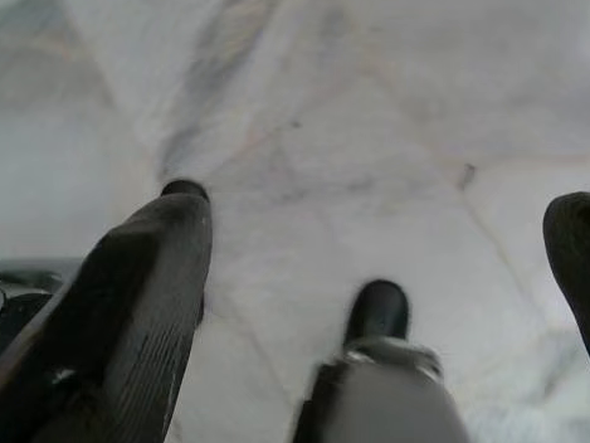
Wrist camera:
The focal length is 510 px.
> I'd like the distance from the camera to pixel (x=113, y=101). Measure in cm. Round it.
Approximately 69 cm
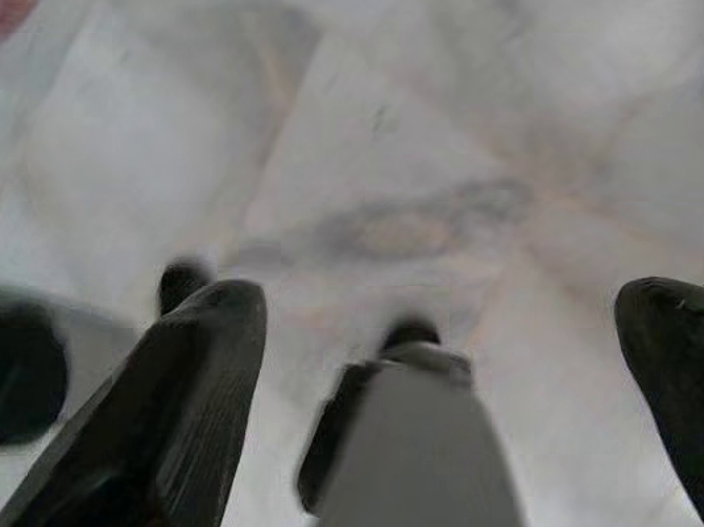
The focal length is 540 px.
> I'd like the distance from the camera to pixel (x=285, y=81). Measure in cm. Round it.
Approximately 67 cm
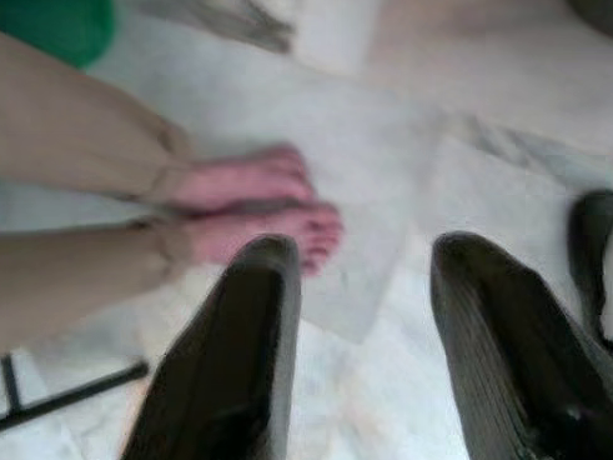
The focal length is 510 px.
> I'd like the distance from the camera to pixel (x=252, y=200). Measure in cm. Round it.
Approximately 68 cm
